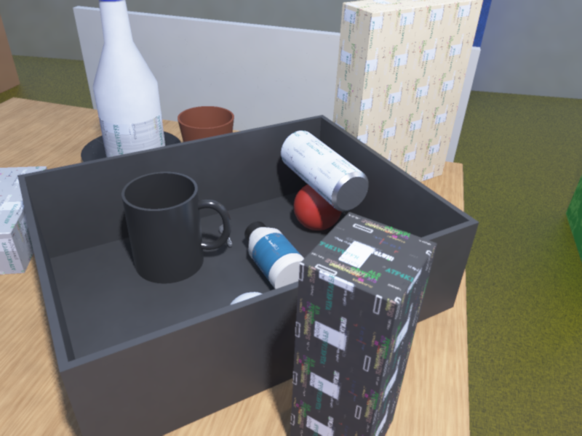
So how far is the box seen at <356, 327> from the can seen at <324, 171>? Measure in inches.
From the box seen at <356, 327> to the can seen at <324, 171> it is 12.1 in.
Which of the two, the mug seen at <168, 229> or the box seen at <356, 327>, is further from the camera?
When the mug seen at <168, 229> and the box seen at <356, 327> are compared by camera distance, the farther is the mug.
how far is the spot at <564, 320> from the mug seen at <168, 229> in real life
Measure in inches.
In the real scene, the mug seen at <168, 229> and the spot at <564, 320> are separated by 67.7 in, point to point.
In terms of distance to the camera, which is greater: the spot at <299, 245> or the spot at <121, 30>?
As for the spot at <299, 245> and the spot at <121, 30>, the farther away is the spot at <299, 245>.
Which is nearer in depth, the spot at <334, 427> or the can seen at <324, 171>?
Between the spot at <334, 427> and the can seen at <324, 171>, the lens is nearest to the spot at <334, 427>.
